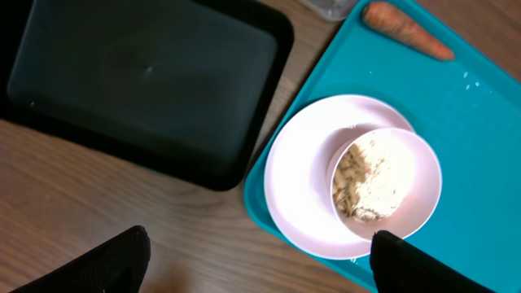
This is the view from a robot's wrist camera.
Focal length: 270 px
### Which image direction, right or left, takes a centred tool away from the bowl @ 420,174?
left

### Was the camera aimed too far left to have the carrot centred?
yes

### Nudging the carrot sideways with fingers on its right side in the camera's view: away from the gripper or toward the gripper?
toward the gripper

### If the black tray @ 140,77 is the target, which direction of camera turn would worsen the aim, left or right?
right

